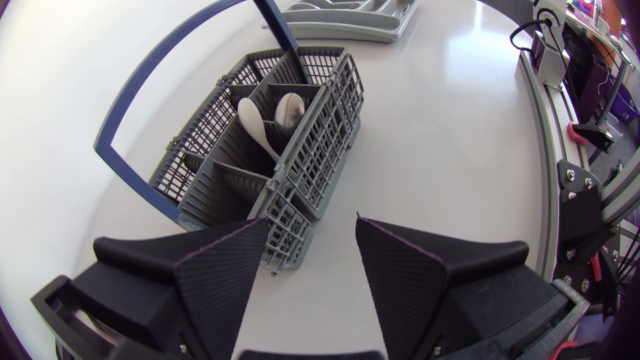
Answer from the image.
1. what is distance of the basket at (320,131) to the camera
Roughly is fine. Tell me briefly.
The distance from the camera to the basket at (320,131) is 19 cm.
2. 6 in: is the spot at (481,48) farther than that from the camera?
Yes.
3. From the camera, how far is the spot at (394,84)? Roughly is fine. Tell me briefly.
The spot at (394,84) appears at a camera distance of 33 cm.
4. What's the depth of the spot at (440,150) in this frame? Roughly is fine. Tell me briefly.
The range from the camera to the spot at (440,150) is 25 cm.
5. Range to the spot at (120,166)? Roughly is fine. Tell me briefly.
The spot at (120,166) is at a depth of 11 cm.
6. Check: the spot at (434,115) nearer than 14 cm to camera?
No.
